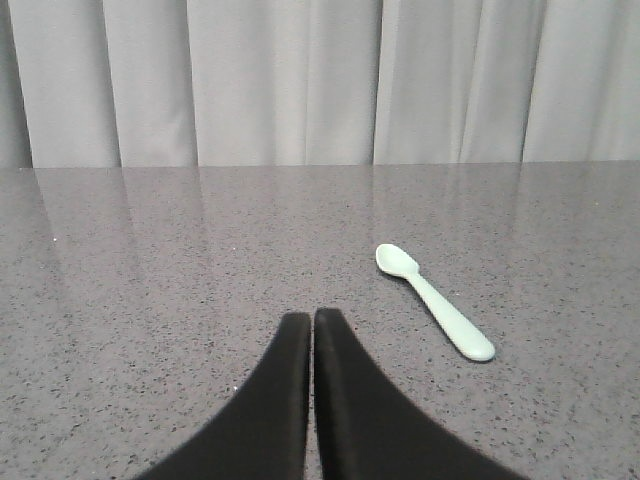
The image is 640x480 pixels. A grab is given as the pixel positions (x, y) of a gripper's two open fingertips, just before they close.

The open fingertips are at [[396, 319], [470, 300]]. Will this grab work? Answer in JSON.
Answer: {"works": true}

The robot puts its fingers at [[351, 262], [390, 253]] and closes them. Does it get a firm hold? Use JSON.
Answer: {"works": false, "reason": "off_balance"}

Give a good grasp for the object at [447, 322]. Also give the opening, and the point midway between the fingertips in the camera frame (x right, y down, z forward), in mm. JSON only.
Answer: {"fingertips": [[397, 299], [441, 287]], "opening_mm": 42, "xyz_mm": [87, 57, 386]}

